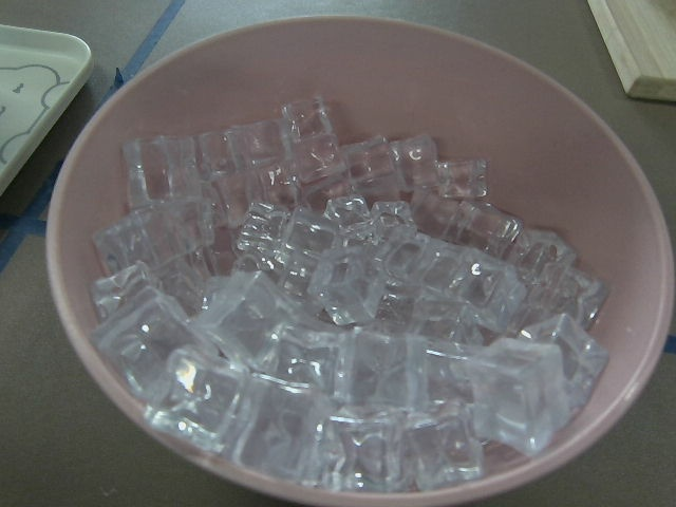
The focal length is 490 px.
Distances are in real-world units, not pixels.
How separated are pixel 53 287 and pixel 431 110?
179mm

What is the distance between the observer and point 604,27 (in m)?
0.405

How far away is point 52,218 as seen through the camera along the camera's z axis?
0.484ft

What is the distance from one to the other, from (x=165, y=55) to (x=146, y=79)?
190 mm

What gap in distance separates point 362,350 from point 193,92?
128mm

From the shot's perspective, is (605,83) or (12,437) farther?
(605,83)

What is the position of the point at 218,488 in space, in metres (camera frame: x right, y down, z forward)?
(-0.048, 0.093, 0.198)

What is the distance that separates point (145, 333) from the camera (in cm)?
13.6

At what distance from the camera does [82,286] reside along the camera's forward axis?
5.73 inches

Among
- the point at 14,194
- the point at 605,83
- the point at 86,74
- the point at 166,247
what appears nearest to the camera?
the point at 166,247

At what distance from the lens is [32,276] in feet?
0.808

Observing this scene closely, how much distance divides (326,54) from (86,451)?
0.201 metres

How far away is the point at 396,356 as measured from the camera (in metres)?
0.165

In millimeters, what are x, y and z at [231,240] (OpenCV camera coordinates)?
(-47, -7, 217)

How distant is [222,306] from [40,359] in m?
0.124

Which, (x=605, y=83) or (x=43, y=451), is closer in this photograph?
(x=43, y=451)

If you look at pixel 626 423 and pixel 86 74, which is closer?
pixel 626 423

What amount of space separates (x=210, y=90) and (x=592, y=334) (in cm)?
18.0

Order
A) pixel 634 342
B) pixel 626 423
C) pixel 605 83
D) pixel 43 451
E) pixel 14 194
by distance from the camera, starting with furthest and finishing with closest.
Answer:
pixel 605 83 → pixel 14 194 → pixel 626 423 → pixel 43 451 → pixel 634 342

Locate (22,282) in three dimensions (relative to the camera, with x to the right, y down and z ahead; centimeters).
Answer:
(-15.7, 1.3, 24.4)

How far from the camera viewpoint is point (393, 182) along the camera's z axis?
0.243 meters

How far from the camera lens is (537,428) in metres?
0.140

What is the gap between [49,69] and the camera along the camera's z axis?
1.091 ft
